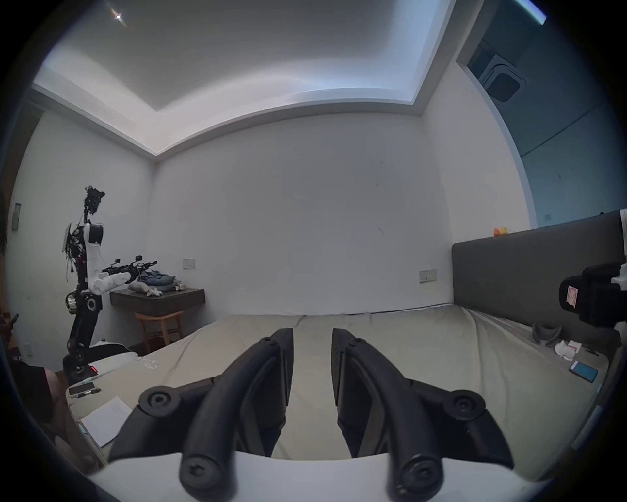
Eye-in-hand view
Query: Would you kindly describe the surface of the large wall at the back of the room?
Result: It is a plain, pale wall with no printed pattern.
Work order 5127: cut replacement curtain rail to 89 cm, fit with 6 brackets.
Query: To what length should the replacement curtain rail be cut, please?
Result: 89 cm
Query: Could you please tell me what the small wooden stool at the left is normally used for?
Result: Sitting on
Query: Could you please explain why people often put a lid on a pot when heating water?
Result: A lid traps heat and steam, so the water boils sooner and less energy is wasted.
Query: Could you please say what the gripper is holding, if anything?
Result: The gripper isn't holding anything; there is nothing between its black fingers.
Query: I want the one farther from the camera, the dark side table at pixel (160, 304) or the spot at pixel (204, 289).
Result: Probably the spot at pixel (204, 289).
